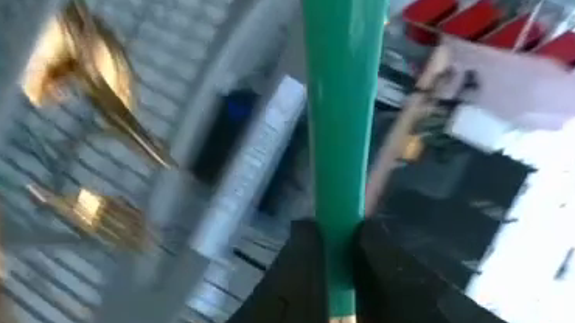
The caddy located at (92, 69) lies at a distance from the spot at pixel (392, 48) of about 2498 mm.
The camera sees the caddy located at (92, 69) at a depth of 240 mm.
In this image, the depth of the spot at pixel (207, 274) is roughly 255 mm.
